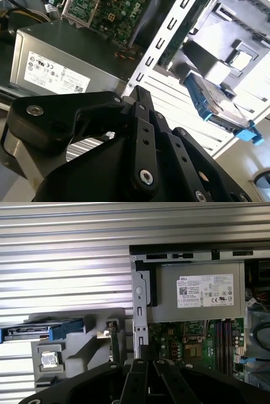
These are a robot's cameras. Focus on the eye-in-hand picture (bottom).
**What's the as-the-crow-flies distance from pixel (100, 296) to pixel (134, 373), in centimeters? Leave out the unit.**
29.9

**Give the depth of pixel (156, 309) relative to the camera. (Unit: centimeters) Leave out the unit.**
22.5

**Depth reading at the disk at (42, 330), in centimeters? Leave out the unit.**
22.8

**Judging from the image, how far is pixel (156, 309) from the disk at (42, 330), in centimeters? Leave out the unit.**
15.8

**Could you check if pixel (208, 312) is closer to the camera than 10 centimetres?**
No.

**Using depth, how far is pixel (208, 312) from pixel (28, 309), in centimeters? Leave out the unit.**
37.9

